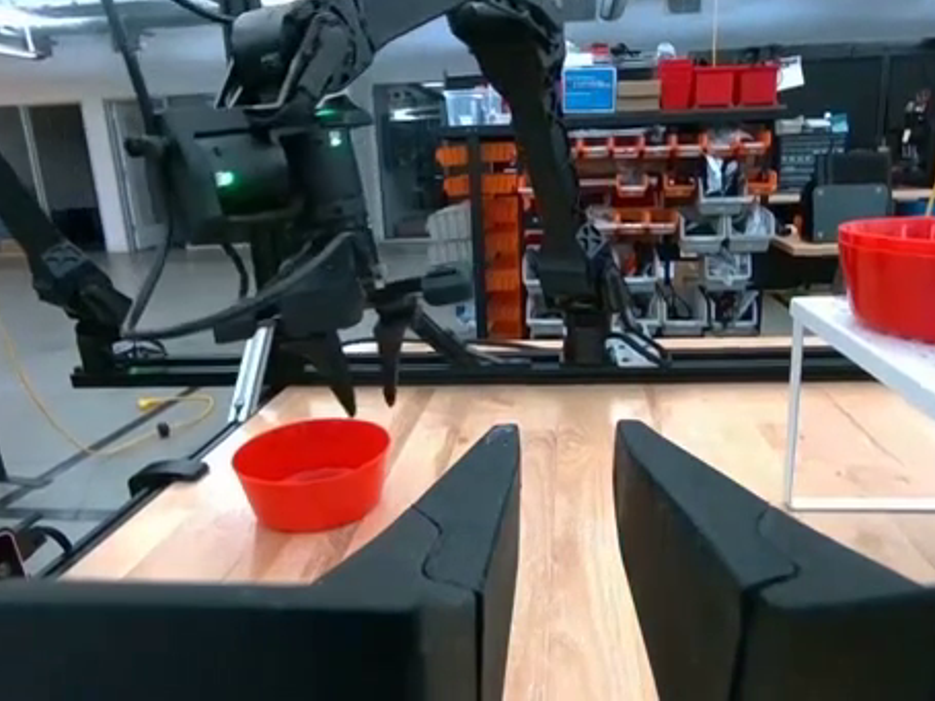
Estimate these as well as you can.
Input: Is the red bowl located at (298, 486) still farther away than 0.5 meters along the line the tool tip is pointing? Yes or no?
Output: No
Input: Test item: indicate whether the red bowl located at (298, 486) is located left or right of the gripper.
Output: left
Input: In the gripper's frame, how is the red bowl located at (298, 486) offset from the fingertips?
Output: Left by 0.147 meters / down by 0.205 meters / forward by 0.297 meters
